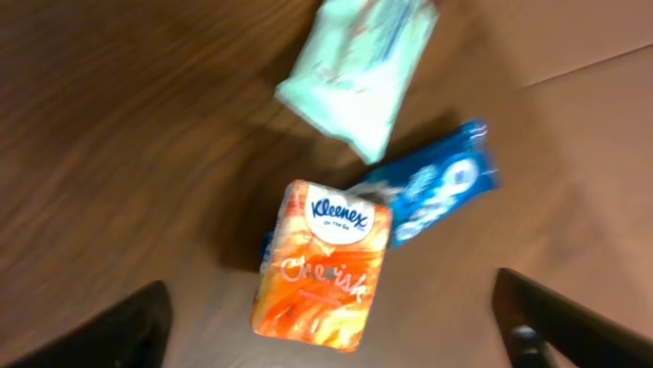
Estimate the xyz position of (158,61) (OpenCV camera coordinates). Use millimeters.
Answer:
(-92, -67, 183)

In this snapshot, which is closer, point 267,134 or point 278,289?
point 278,289

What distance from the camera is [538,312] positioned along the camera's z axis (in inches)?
2.87

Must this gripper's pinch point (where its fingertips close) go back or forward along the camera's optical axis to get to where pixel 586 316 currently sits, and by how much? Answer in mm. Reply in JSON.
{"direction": "back", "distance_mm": 29}

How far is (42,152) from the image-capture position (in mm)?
159

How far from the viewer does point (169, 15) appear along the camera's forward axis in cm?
18.7

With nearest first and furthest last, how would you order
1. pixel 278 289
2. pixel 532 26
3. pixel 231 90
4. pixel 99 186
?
pixel 278 289
pixel 99 186
pixel 231 90
pixel 532 26

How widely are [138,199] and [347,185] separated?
127mm

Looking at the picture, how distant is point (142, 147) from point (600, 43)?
13.23 inches

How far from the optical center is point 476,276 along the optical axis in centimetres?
27.6

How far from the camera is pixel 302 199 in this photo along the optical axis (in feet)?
0.483

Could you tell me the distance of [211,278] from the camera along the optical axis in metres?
0.187

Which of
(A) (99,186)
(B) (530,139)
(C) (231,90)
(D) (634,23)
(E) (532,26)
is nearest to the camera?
(A) (99,186)

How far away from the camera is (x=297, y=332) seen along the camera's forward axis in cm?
14.4

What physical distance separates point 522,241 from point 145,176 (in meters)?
0.313

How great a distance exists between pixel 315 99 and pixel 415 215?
105 mm

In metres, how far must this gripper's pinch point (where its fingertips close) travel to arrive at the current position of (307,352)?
0.135

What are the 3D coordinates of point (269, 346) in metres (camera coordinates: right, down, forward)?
(-0.032, 0.098, 0.198)

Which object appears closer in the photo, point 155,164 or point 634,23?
point 155,164

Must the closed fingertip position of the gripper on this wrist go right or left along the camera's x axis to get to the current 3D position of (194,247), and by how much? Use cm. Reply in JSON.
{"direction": "left", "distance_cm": 7.2}

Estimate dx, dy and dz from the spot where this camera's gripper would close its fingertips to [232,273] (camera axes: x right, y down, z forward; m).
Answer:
(-0.053, 0.018, 0.097)

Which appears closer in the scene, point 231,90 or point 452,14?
point 231,90

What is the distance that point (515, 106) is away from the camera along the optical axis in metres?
0.311

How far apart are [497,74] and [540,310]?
0.286 metres

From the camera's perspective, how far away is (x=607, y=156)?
318 millimetres

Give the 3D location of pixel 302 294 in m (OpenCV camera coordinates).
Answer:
(-0.009, 0.049, 0.144)

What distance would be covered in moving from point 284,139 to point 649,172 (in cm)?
33.7
